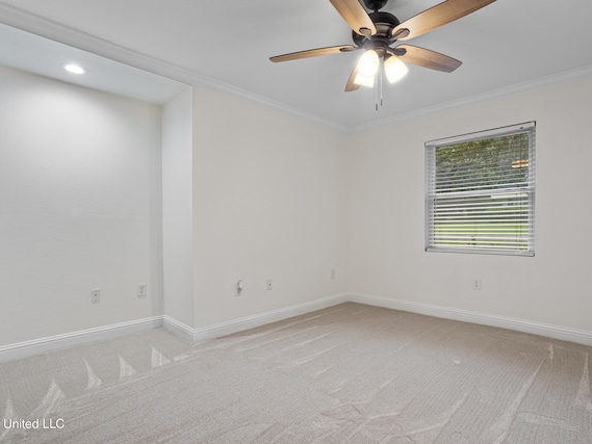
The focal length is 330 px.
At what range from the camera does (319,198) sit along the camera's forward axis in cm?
425

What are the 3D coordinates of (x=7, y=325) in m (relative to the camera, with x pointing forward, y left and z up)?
(2.69, 2.25, -0.81)

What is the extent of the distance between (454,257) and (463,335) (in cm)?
87

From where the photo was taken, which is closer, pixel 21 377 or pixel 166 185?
pixel 21 377

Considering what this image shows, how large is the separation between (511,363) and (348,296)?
2.28 meters

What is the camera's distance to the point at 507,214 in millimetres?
3329

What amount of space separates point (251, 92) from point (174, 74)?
0.76m

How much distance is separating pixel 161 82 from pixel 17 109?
1.12 metres

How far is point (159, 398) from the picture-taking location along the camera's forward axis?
208 cm

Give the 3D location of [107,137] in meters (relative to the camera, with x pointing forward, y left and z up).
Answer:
(3.20, 1.76, 0.79)

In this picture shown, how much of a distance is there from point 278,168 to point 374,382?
238cm

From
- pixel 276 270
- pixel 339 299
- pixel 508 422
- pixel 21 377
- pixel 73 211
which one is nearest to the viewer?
pixel 508 422

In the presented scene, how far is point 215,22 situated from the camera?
220 cm

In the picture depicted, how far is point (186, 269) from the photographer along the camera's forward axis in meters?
3.14

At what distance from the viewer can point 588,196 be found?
2.82 metres

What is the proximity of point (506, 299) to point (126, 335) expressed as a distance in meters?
3.72

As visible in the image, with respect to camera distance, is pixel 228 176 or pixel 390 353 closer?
pixel 390 353

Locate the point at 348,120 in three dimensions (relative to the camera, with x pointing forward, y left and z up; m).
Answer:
(4.26, -0.67, 1.30)

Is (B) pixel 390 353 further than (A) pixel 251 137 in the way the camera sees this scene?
No

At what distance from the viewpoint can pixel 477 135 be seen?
3.50 m

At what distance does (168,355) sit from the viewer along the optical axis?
2.76 metres

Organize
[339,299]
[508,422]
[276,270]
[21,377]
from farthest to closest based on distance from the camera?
1. [339,299]
2. [276,270]
3. [21,377]
4. [508,422]

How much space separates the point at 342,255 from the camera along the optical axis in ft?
15.0
